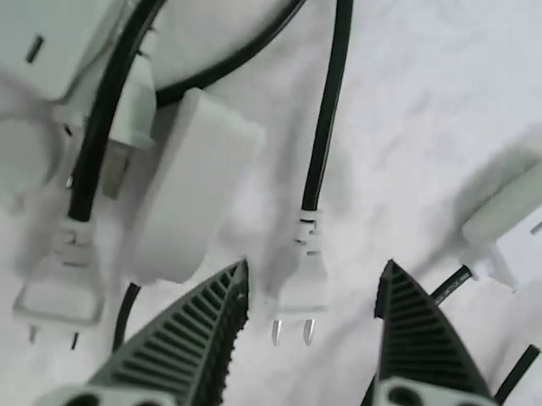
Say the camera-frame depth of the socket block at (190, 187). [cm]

10.6cm

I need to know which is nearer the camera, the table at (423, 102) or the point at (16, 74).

the point at (16, 74)

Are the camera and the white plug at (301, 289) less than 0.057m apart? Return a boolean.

false

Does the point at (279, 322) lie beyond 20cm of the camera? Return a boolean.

false

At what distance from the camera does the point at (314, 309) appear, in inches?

5.4in

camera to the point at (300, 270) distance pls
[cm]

13.4cm

